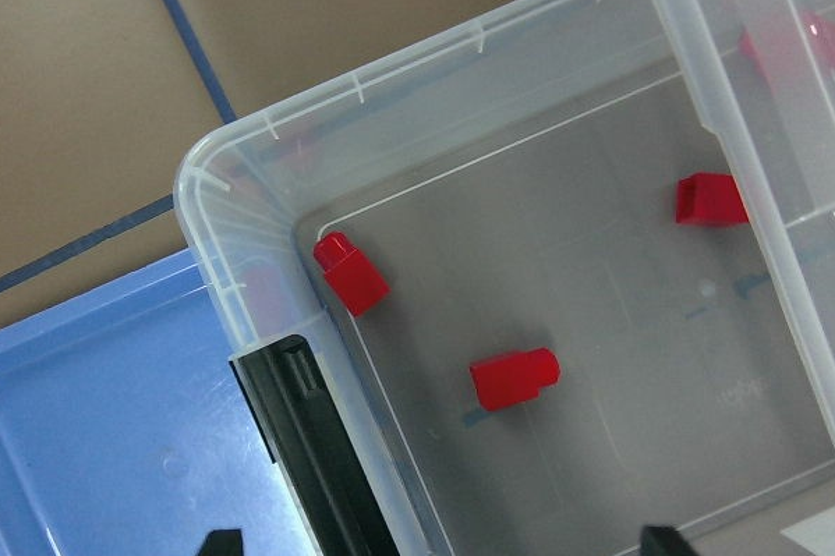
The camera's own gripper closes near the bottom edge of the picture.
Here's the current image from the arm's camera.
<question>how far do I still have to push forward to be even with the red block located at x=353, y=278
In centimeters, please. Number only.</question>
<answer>28.1</answer>
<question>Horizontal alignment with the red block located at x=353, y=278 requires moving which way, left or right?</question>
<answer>left</answer>
